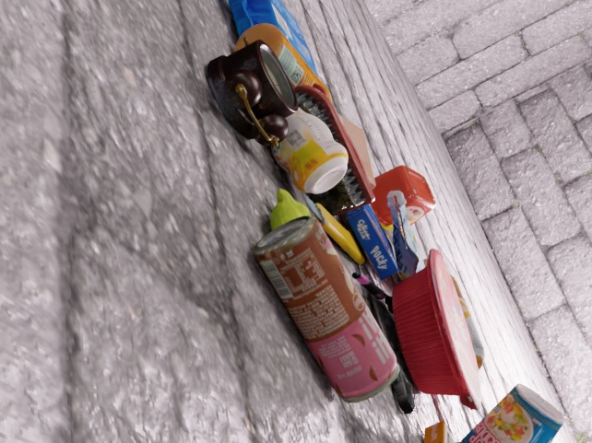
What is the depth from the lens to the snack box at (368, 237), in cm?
103.2
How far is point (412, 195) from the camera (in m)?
1.17
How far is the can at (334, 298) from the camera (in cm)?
67.2
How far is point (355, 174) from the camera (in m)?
0.89
